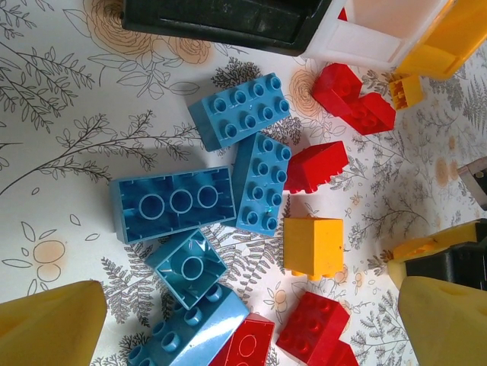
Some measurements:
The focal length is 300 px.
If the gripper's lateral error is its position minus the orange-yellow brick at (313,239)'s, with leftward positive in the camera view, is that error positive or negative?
positive
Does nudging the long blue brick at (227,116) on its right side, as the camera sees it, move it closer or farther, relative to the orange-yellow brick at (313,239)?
farther
